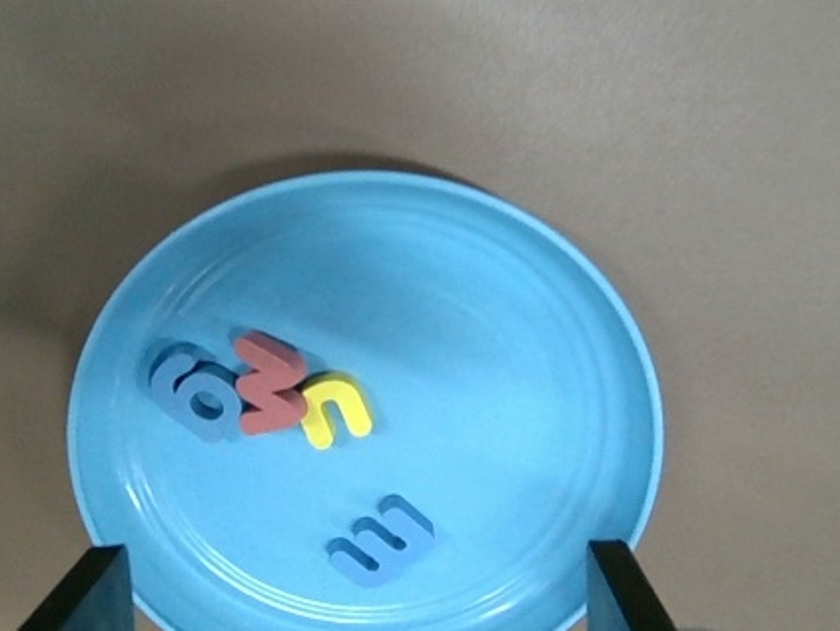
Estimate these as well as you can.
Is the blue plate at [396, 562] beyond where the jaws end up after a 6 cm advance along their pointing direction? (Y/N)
Y.
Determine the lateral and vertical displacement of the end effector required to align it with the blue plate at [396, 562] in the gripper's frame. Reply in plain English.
The offset is 0.6 cm to the right and 6.1 cm down.
